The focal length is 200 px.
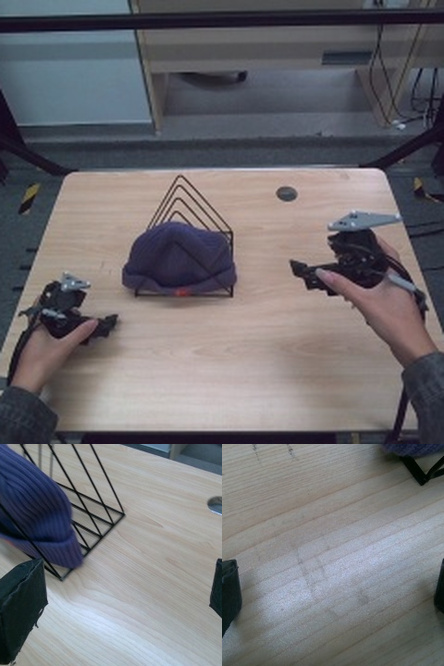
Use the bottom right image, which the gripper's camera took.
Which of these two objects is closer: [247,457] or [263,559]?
[263,559]

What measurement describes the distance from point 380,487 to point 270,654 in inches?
4.25

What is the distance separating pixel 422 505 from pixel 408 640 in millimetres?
74

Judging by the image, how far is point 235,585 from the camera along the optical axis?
79 mm

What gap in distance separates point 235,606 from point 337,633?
4.7 cm

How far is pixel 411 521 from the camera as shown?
0.116 m

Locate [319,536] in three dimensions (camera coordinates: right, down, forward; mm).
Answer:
(-8, -10, 110)

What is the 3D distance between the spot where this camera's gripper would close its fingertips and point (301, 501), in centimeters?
4.3

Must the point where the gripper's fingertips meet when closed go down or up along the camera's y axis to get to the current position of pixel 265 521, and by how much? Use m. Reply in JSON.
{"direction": "up", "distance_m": 0.027}

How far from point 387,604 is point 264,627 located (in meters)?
0.060

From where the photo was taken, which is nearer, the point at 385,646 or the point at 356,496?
the point at 385,646

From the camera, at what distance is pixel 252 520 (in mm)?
111

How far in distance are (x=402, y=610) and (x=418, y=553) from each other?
32 millimetres

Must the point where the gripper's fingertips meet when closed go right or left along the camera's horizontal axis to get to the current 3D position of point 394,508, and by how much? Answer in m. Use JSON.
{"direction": "right", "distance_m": 0.035}

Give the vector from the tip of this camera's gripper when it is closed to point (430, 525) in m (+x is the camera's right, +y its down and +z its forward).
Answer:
(0.054, -0.024, 0.002)

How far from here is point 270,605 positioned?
0.096 m

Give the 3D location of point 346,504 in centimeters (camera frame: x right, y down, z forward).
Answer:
(0.7, -2.9, 11.7)

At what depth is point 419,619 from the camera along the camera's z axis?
0.099m

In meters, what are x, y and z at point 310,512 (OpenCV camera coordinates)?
(-0.013, -0.024, 0.114)

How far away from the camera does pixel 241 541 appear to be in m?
0.106

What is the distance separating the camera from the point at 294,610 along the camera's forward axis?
3.79 inches

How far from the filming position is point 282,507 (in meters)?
0.114

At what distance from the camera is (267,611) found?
9.5 cm

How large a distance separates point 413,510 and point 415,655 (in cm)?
7.6
